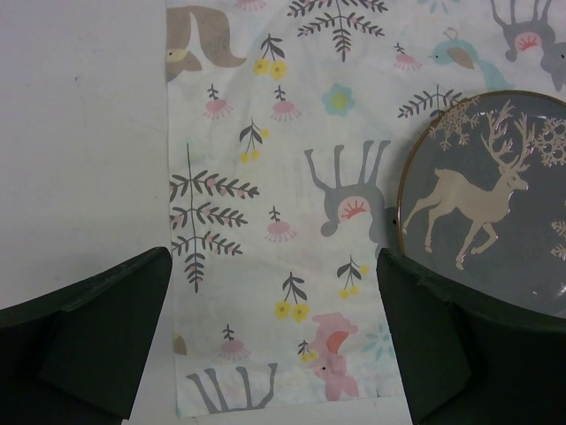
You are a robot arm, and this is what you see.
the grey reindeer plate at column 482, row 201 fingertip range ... 22.4 centimeters
